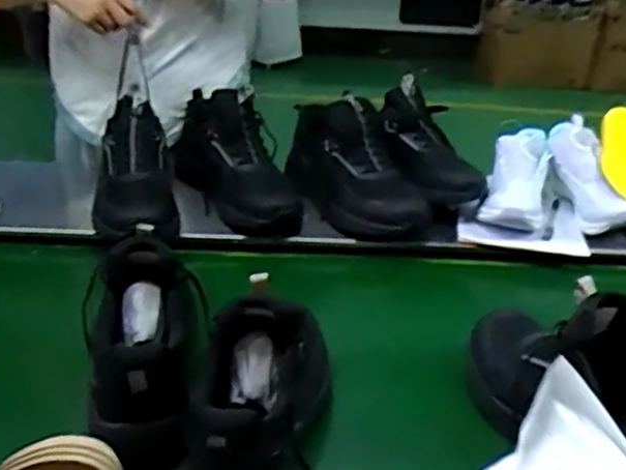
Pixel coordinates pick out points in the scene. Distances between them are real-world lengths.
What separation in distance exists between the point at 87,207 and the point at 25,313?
170 mm

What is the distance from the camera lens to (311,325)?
2.430 ft

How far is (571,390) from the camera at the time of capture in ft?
0.989

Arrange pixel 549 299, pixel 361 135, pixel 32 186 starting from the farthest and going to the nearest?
pixel 32 186 → pixel 361 135 → pixel 549 299

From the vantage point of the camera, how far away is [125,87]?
44.19 inches

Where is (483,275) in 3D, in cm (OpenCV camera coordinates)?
(24.0, 5.8, 107.6)

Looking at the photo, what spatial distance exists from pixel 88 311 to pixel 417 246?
487 millimetres

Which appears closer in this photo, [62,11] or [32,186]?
[62,11]

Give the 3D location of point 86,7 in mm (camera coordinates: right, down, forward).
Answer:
(-318, -319, 1070)

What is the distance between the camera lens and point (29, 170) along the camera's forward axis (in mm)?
1280

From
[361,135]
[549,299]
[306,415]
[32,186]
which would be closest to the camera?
[306,415]

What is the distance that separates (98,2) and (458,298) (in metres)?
0.644

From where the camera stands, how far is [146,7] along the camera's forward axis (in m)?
1.090

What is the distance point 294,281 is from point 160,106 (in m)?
0.354

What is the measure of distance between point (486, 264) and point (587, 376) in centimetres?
38.9

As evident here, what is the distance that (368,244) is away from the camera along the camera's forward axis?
1.099 metres

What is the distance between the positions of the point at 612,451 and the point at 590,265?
0.900 metres

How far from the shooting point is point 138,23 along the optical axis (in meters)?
1.089

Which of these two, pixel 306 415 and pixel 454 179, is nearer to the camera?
pixel 306 415

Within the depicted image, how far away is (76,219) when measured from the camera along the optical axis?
1.073 metres

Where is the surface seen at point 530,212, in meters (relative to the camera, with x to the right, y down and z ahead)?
(0.318, -0.033, 1.119)

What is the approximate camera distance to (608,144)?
3.784 ft

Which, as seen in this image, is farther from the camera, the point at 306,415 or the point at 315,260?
the point at 315,260
